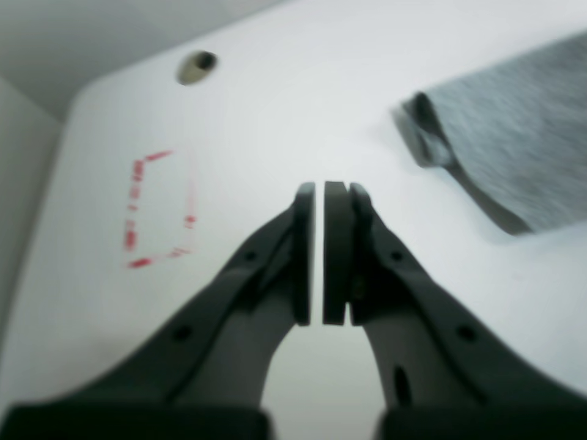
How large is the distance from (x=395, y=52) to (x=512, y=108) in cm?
15.2

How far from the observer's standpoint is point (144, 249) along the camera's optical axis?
381 mm

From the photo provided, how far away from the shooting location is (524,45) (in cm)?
30.9

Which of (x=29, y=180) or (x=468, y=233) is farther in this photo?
(x=29, y=180)

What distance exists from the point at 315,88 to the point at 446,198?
0.696 feet

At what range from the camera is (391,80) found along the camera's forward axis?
356 mm

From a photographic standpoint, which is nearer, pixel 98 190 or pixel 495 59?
pixel 495 59

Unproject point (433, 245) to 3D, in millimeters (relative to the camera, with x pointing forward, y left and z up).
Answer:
(260, -114, -21)

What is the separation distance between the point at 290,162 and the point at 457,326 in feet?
1.020

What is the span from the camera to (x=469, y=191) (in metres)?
0.268

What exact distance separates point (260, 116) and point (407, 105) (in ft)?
0.574

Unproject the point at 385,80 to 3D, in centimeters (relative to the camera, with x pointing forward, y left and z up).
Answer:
(36.0, -10.2, 15.5)

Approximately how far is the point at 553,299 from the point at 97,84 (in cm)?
71.3

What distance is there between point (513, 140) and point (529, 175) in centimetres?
3.7

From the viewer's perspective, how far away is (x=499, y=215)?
0.819 feet

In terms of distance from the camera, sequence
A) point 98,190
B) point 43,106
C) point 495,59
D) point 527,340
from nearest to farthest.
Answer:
point 527,340
point 495,59
point 98,190
point 43,106

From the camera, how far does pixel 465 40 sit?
13.45 inches

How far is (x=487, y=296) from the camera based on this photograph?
22.9 cm

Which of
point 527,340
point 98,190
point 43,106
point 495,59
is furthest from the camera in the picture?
point 43,106

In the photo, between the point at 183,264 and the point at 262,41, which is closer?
the point at 183,264

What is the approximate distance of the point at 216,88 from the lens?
18.50 inches

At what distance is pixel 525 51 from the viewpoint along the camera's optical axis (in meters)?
0.304

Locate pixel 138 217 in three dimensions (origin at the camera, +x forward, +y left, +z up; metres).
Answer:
(0.408, 0.179, 0.003)
